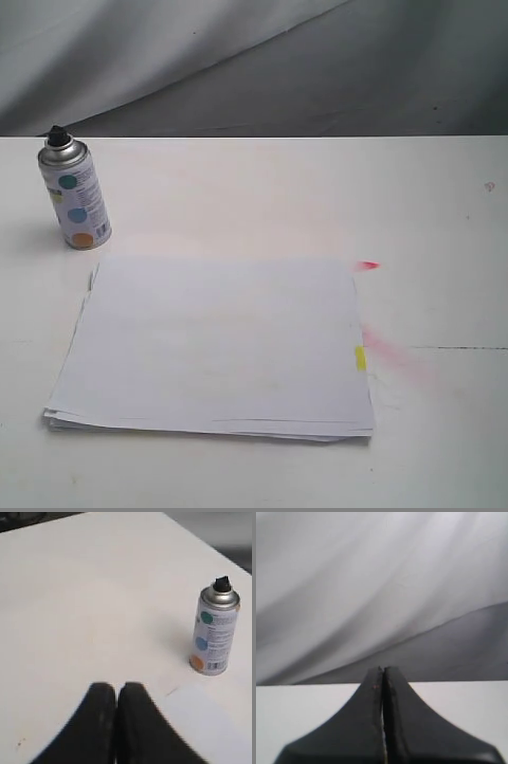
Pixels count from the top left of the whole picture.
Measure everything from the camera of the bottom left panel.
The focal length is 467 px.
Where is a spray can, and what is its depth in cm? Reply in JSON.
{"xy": [215, 630], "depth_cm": 69.4}
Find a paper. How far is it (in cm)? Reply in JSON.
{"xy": [224, 757], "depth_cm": 63.1}
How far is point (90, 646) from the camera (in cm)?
82.0
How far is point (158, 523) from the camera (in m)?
1.183
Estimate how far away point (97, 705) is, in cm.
10.1
